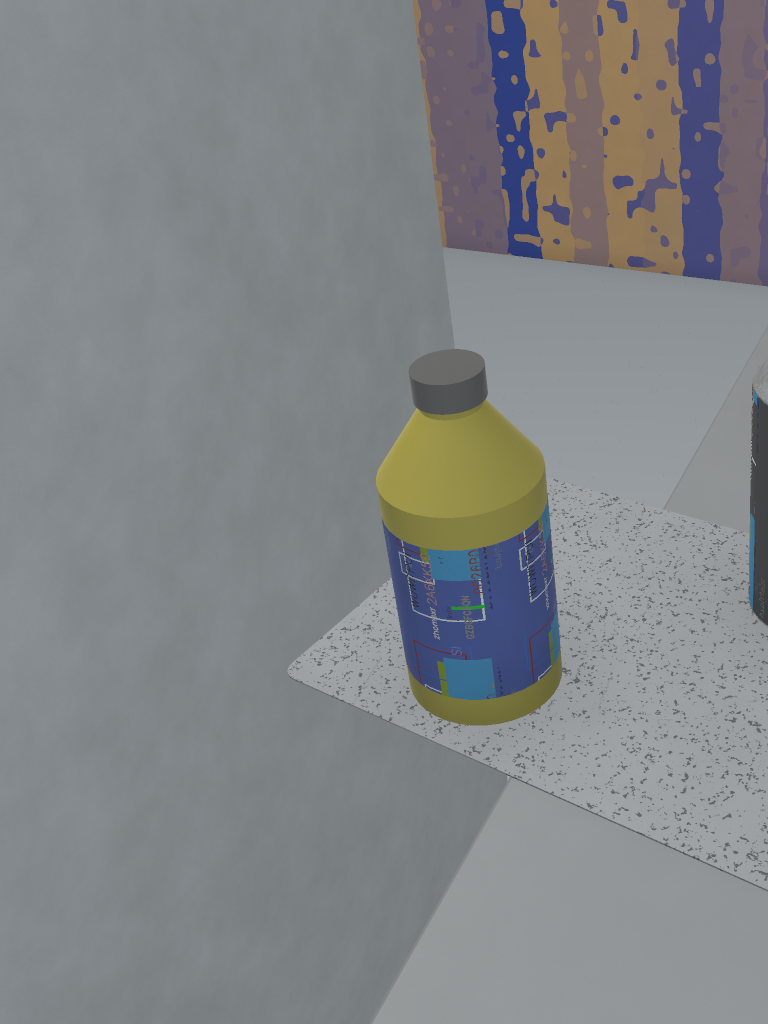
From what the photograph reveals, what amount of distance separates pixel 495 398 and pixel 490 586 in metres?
2.200

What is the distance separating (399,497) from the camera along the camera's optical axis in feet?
1.675

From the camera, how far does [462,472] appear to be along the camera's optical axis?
49.9 centimetres

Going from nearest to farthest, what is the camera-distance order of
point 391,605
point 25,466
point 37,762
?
point 391,605 < point 25,466 < point 37,762

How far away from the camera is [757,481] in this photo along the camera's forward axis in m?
0.549

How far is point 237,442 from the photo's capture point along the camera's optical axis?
866mm

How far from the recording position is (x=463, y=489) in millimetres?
499

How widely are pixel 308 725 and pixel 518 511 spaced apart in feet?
1.790

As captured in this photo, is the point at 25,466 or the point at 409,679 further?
the point at 25,466

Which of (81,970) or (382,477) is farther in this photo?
(81,970)

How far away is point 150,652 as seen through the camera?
81.6 centimetres

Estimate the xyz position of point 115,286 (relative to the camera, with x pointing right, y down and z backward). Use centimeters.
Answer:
(-15.3, -12.9, -73.4)

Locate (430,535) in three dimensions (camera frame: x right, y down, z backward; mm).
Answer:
(18, 9, -507)

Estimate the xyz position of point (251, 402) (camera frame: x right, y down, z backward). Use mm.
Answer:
(-90, -74, -874)

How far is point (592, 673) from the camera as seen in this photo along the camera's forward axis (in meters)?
0.577

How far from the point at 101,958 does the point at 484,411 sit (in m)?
0.502

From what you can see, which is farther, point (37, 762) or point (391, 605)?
point (37, 762)

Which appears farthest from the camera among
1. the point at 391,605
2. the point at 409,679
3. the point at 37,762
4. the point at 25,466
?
the point at 37,762

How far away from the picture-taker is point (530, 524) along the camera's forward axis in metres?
0.514

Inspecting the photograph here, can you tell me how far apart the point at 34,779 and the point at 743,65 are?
2.461 m

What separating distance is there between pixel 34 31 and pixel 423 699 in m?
0.389

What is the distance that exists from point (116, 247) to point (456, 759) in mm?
727

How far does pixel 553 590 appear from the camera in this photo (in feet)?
1.802
